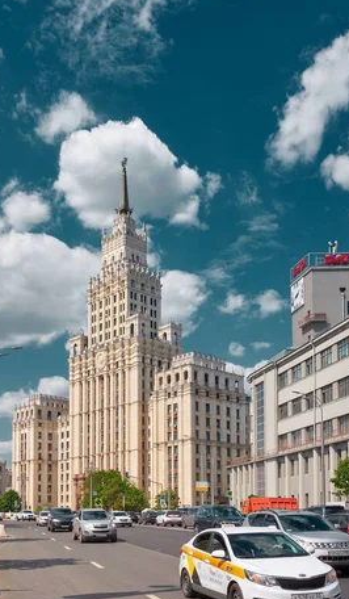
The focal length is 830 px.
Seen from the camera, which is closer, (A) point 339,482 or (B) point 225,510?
(B) point 225,510

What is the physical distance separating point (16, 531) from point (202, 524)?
24002 millimetres

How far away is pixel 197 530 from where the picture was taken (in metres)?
41.7

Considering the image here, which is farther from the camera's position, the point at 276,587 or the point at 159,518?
the point at 159,518

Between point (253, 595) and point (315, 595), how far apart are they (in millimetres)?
909

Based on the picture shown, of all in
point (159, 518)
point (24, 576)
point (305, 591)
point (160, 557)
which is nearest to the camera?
point (305, 591)

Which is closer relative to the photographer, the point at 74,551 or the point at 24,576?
the point at 24,576

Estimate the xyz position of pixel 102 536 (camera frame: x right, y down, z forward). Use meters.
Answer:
(-3.19, 10.54, 37.09)

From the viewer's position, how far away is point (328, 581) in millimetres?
12716

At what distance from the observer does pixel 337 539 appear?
63.2 ft

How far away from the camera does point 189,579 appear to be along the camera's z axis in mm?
15603

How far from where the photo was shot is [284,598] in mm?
12369

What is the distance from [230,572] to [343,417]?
62141 mm

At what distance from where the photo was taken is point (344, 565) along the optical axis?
19.6 metres

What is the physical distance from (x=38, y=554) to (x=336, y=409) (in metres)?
48.7

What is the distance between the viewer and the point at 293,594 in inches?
488

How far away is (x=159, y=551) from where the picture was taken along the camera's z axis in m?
31.6

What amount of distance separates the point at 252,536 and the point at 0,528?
44.4 meters

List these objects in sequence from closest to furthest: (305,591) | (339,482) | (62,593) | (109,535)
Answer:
1. (305,591)
2. (62,593)
3. (109,535)
4. (339,482)

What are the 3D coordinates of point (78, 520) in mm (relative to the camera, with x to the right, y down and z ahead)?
(-4562, 10448, 39340)

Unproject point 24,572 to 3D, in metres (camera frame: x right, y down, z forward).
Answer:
(-4.10, 7.43, 22.72)

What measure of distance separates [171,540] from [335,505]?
1655 centimetres

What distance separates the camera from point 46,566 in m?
24.3
